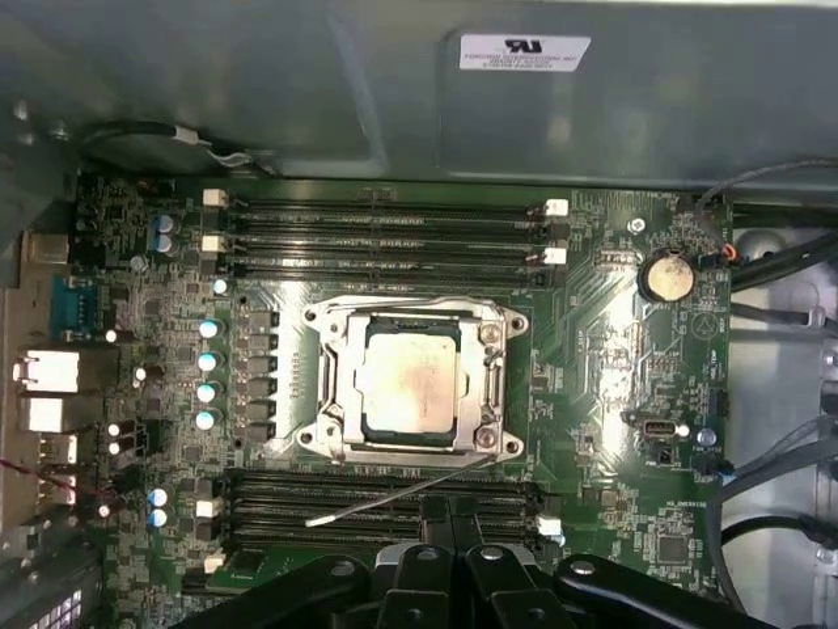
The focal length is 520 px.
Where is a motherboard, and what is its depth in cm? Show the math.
Location: (330, 346)
Edge pixels: (105, 402), (726, 410)
Apparent span = √((726 - 105)² + (410 - 402)²) = 621 px
Physical span ≈ 28.0 cm
Distance from the camera = focal length · physical span / apparent span = 520 · 28.0 / 621 = 23.4 cm
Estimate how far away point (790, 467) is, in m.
0.18
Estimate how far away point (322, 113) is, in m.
0.17
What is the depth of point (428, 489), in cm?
23.3
